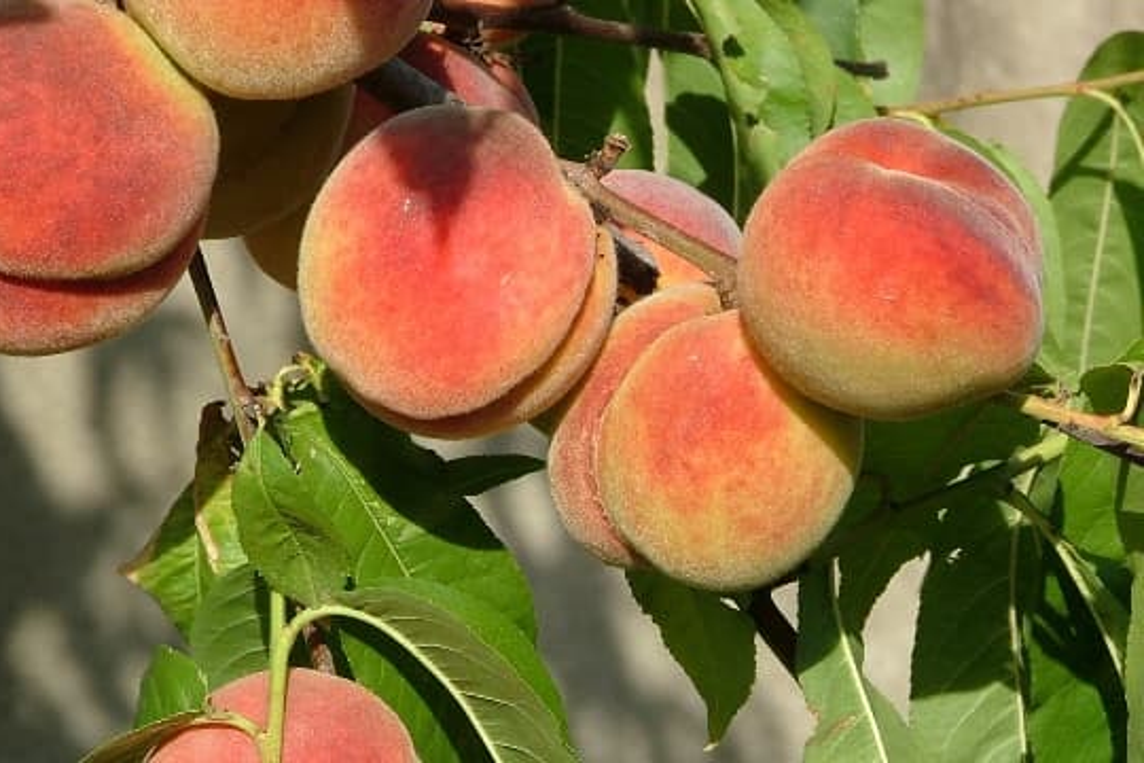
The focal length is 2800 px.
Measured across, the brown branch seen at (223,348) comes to 5 mm.
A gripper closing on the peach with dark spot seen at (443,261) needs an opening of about 67 mm.
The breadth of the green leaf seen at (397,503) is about 31 mm.
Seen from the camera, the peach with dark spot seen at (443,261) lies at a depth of 577 mm.
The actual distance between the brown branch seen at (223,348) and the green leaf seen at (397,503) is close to 59 mm.
